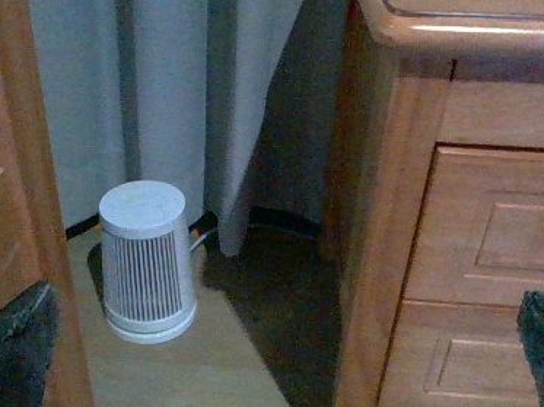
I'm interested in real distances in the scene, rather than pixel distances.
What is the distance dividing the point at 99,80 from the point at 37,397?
2.500ft

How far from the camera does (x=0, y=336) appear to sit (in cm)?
8.1

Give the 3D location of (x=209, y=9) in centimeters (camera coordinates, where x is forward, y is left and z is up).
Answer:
(73.4, 8.1, 24.9)

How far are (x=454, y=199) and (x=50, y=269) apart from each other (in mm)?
310

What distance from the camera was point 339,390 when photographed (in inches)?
22.33

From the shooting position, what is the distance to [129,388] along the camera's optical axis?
2.406 ft

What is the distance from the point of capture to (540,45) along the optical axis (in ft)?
1.179

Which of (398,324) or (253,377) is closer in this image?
(398,324)

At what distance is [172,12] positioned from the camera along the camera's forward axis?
0.700 meters

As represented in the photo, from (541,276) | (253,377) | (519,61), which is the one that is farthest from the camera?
(253,377)

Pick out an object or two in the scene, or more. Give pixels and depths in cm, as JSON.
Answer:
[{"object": "small white ribbed bin", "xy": [146, 263], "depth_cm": 72.3}]

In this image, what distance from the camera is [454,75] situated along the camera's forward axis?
0.383 meters

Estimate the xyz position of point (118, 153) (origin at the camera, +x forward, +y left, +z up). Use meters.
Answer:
(0.872, 0.233, 0.076)

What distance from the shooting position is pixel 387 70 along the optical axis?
41.3 centimetres

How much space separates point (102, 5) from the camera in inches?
29.33

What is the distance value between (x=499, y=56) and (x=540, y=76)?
3.8cm

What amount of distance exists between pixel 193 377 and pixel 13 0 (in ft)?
1.770

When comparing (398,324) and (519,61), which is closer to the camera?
(519,61)
